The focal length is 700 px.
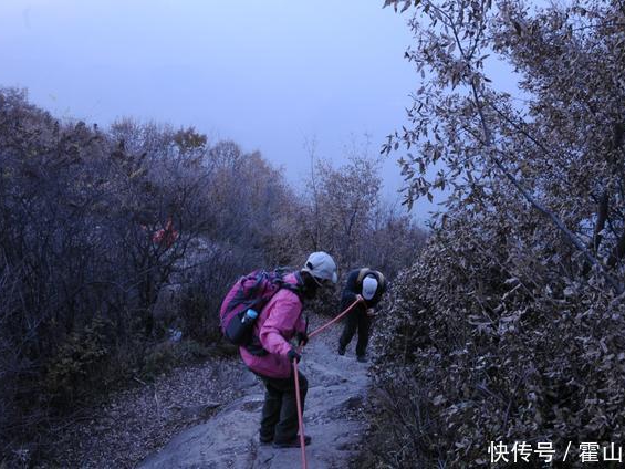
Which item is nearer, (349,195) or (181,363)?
(181,363)

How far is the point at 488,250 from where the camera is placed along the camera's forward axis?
430 cm

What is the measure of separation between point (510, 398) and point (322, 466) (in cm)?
197

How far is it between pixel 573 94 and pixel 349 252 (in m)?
12.0

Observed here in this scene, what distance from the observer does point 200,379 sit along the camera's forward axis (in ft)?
29.9

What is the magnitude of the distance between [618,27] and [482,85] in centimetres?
105

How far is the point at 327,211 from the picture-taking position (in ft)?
56.8

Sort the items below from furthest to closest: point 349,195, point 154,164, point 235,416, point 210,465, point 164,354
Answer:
point 349,195 > point 154,164 > point 164,354 > point 235,416 > point 210,465

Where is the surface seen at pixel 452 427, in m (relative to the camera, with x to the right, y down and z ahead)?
(0.84, 1.15, 4.17)

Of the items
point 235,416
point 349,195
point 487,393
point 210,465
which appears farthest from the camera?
point 349,195

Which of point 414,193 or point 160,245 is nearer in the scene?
point 414,193

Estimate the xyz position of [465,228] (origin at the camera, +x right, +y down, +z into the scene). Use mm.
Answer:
(1067, -42, 4883)

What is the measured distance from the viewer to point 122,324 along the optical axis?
29.5 feet

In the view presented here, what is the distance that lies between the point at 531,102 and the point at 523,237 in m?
1.34

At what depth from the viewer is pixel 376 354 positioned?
6909 millimetres

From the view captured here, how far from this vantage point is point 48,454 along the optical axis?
6.84 m

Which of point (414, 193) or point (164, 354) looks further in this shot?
point (164, 354)

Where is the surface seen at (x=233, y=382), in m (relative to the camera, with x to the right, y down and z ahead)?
(-1.01, 1.90, 9.02)

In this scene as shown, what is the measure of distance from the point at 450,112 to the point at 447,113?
2cm

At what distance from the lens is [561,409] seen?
135 inches

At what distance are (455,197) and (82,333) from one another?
5.47 meters

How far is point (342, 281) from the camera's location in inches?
613

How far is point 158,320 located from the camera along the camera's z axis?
34.0ft
